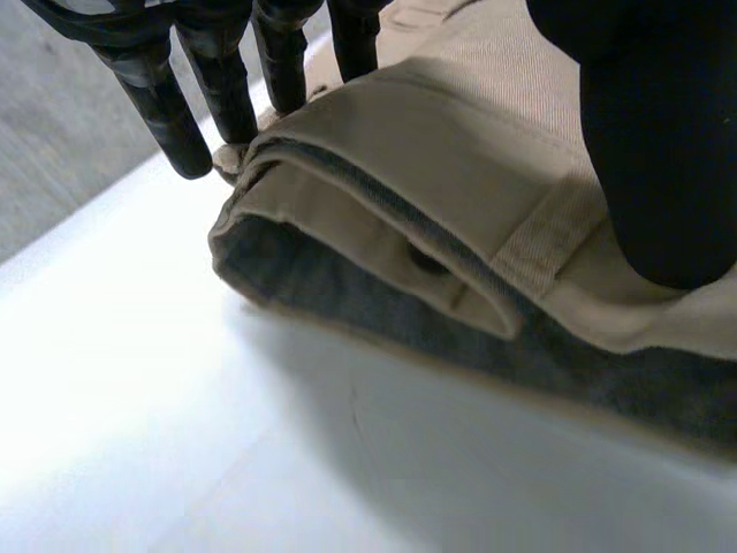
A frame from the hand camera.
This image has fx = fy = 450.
**Question:** Who's closer to the camera, the spot at column 89, row 110 or the spot at column 256, row 61?
A) the spot at column 256, row 61
B) the spot at column 89, row 110
**Answer:** B)

**Question:** Report the point-to-point distance between the spot at column 142, row 122 and the spot at column 256, row 61.
A) 10.9 centimetres
B) 18.5 centimetres
C) 6.4 centimetres
**Answer:** B)

**Question:** The spot at column 9, row 190 from the spot at column 80, row 67, distance?
A) 16.4 centimetres
B) 62.9 centimetres
C) 123.0 centimetres
D) 32.2 centimetres
**Answer:** A)

**Question:** Can you estimate how far the spot at column 89, row 110 is from the spot at column 104, row 100 in centimetres?
**Answer:** 2.1 centimetres

**Question:** depth from camera for the spot at column 104, row 100
A) 77.1 centimetres
B) 152.9 centimetres
C) 108.5 centimetres
D) 54.7 centimetres
**Answer:** D)

**Question:** Is distance camera to the spot at column 142, row 122 smaller than 45 centimetres?
A) Yes
B) No
**Answer:** B)

**Question:** For this image, determine the depth of the spot at column 10, row 198.
A) 74.5 centimetres
B) 24.6 centimetres
C) 35.6 centimetres
D) 51.5 centimetres
**Answer:** D)

